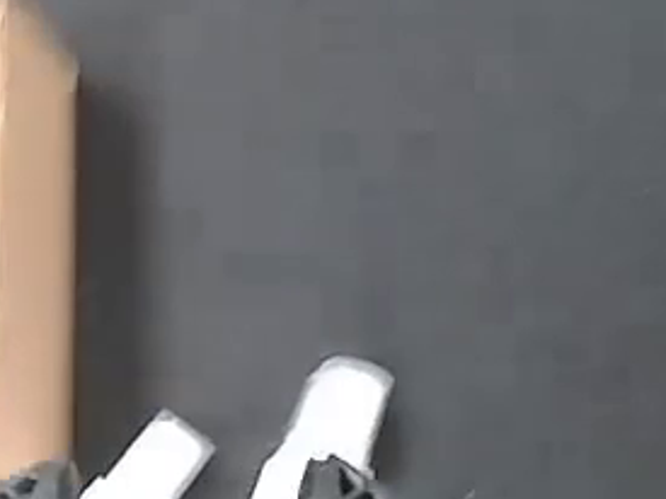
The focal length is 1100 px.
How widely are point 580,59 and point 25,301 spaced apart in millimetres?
154

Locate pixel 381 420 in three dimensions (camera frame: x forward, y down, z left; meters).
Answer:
(0.272, 0.042, -0.012)

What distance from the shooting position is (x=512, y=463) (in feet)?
0.857

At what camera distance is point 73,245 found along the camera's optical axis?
31.2cm

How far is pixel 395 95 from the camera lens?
0.303 m

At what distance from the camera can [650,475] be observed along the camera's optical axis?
0.253 metres

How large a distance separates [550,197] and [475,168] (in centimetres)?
2.0

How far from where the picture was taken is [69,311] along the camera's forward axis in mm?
305

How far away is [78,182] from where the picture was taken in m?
0.320

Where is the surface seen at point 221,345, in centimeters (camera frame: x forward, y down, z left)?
(29.0, 2.5, 2.9)

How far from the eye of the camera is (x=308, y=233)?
0.967ft

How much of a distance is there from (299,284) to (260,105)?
0.056 metres

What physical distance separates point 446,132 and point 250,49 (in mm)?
64

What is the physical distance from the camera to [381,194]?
0.962 feet

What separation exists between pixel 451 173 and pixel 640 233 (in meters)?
0.047

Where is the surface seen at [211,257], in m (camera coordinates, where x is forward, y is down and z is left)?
(0.299, 0.002, 0.033)

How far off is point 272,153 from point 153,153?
36mm

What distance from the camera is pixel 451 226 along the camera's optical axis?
285mm
